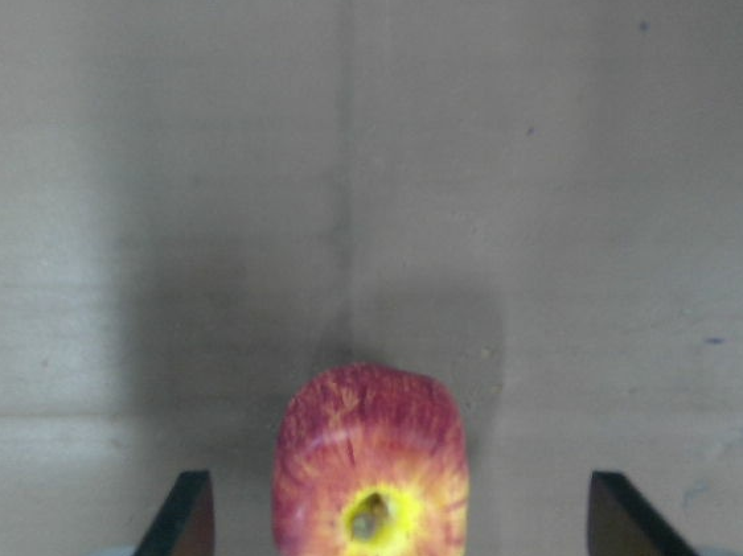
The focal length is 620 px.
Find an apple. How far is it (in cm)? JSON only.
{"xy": [369, 485], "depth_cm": 16.3}
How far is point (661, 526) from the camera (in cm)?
11.5
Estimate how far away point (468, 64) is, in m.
0.195
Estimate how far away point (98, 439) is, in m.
0.225
